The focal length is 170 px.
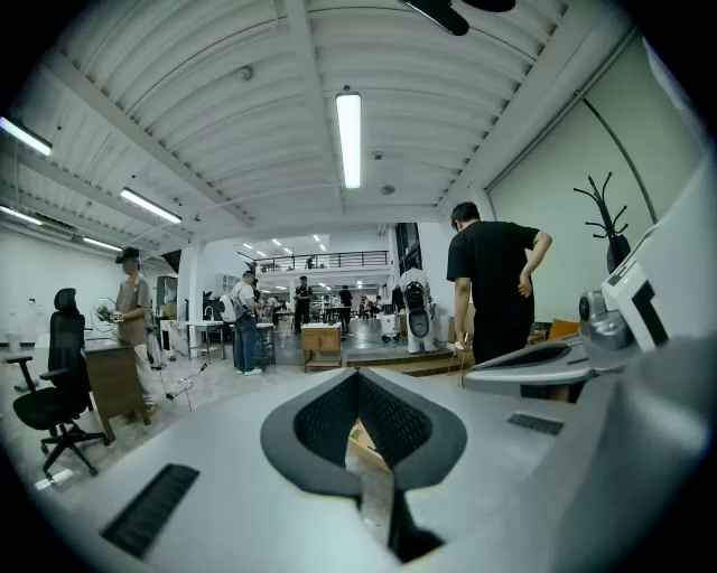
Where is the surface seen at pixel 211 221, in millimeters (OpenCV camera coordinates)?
(-3027, -1350, 2757)

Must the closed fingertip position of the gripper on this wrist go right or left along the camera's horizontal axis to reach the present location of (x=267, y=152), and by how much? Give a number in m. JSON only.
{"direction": "left", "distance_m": 1.088}

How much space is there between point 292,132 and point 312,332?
2665 mm

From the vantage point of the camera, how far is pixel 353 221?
3099 millimetres

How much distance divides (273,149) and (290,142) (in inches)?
9.16

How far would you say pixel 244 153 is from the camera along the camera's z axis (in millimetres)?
1515

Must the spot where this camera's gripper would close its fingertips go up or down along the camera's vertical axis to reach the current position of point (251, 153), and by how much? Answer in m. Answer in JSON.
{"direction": "up", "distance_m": 1.656}

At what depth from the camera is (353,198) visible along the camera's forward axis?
279.6 centimetres

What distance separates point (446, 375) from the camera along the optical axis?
2.12 m

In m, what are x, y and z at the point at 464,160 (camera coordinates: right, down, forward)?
(1.489, -1.740, 1.799)

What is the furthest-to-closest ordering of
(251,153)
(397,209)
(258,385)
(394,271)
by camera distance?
(394,271) → (397,209) → (258,385) → (251,153)

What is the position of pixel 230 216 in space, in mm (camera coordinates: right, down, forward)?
(-2292, -1257, 2529)

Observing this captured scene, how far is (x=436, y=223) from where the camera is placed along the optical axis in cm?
326.6

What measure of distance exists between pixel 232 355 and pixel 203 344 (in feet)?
2.58

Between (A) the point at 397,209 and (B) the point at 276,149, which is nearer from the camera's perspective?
(B) the point at 276,149

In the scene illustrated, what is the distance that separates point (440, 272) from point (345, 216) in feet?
7.29

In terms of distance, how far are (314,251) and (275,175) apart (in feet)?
11.29

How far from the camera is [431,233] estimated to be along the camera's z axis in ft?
11.60

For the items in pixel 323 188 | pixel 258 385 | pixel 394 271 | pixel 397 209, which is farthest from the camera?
pixel 394 271

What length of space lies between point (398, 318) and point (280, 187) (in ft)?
11.01

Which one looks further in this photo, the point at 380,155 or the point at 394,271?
the point at 394,271

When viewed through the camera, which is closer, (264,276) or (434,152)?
(434,152)

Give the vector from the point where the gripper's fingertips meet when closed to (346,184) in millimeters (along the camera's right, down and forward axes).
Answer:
(-135, -1330, 1826)

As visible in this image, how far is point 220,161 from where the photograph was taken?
59.43 inches

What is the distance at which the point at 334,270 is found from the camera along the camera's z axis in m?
5.41

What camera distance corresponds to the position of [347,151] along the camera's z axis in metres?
1.43

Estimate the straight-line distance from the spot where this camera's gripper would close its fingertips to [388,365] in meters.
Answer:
2.72
